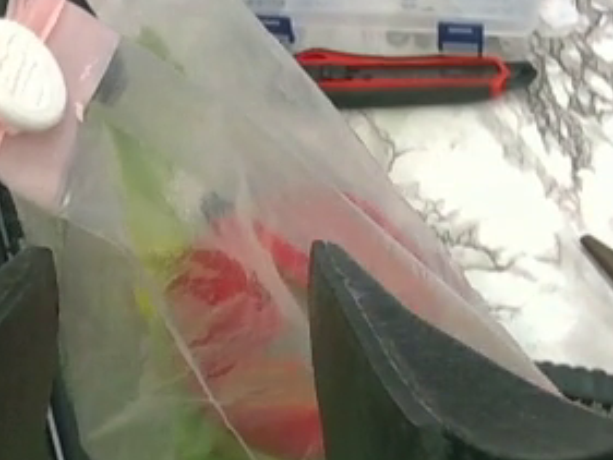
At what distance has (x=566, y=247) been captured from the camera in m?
0.466

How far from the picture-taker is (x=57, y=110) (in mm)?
120

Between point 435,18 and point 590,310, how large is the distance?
7.46 inches

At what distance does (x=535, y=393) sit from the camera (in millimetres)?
86

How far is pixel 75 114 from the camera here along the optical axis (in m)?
0.129

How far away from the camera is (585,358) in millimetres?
433

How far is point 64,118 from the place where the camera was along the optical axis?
0.406 ft

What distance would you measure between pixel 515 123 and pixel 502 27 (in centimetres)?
5.7

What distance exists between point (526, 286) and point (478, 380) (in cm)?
38.1

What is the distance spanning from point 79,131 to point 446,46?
0.419m

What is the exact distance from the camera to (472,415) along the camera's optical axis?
0.079 metres

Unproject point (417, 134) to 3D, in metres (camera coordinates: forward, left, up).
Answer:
(0.521, -0.065, 0.058)

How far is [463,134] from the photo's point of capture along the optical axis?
516 millimetres

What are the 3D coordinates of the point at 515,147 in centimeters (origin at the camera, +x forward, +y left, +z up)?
(50.5, -11.9, 4.9)

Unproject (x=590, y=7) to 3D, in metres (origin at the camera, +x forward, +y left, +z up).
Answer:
(0.553, -0.179, 0.142)

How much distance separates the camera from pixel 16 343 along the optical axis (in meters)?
0.111
